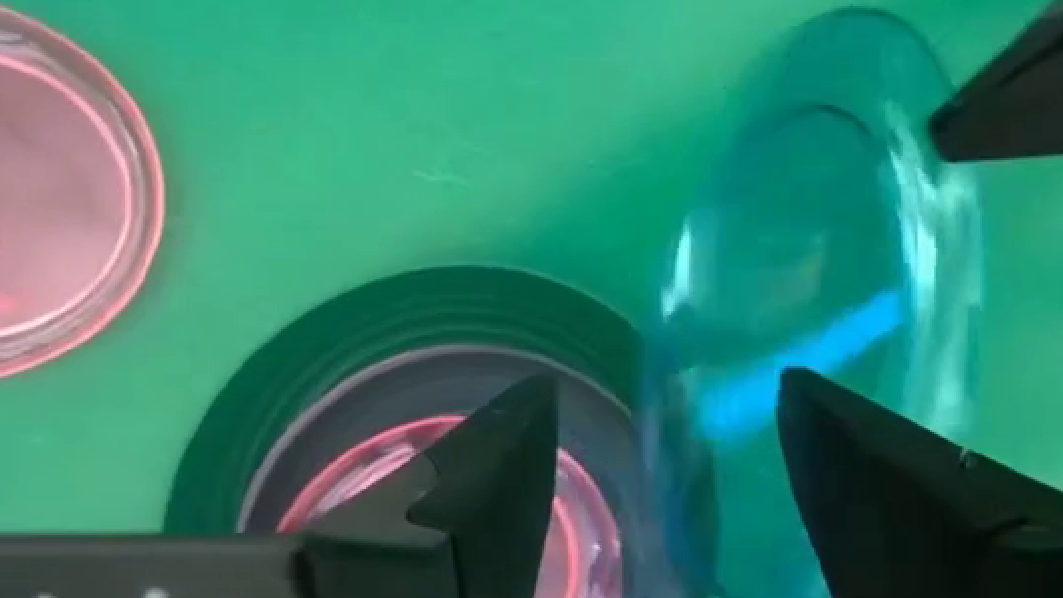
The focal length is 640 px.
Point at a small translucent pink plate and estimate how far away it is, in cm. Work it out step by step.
Pixel: (46, 191)
Endpoints: (65, 38), (65, 353)
Span in the image = 353 - 38 = 315 px
Actual span ≈ 13.4 cm
Distance = focal length × actual span / span in the image = 640 × 13.4 / 315 = 27.2 cm
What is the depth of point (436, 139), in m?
0.311
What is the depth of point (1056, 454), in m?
0.422
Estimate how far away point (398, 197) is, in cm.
30.8
